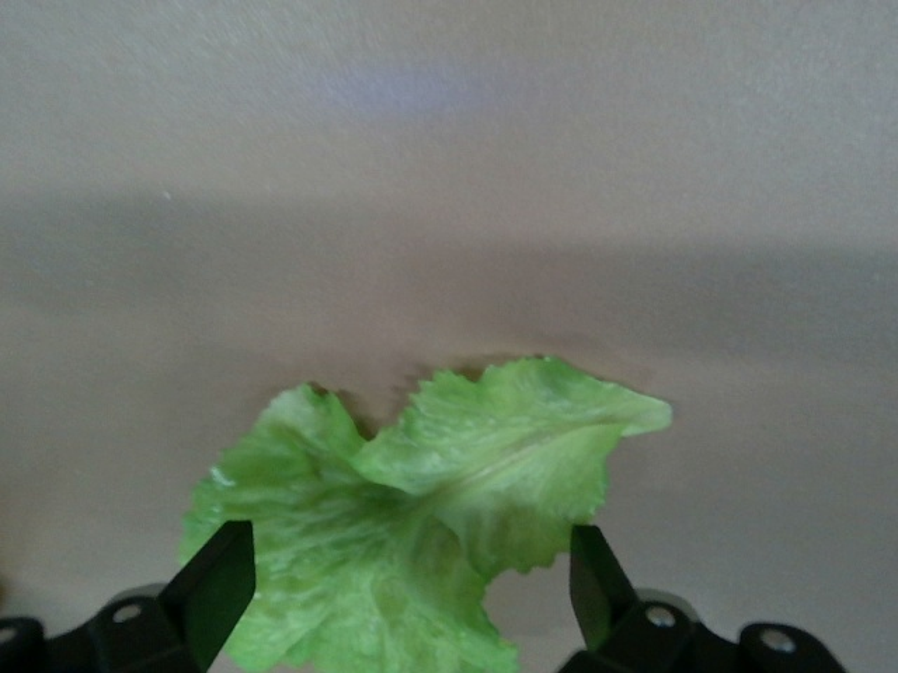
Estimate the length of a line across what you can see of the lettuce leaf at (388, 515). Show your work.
Real span ≈ 11.8 cm
Opposite edges: (187, 515), (592, 515)
Span in the image = 592 - 187 = 405 px
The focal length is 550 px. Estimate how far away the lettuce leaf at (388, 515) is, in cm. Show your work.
Distance = focal length × real span / span in the image = 550 × 11.8 / 405 = 16.0 cm
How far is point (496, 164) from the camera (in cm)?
14.4
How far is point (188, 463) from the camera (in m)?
0.18
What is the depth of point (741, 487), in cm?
16.9
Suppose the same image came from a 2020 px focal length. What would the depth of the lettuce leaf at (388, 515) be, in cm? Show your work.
Distance = focal length × real span / span in the image = 2020 × 11.8 / 405 = 58.9 cm
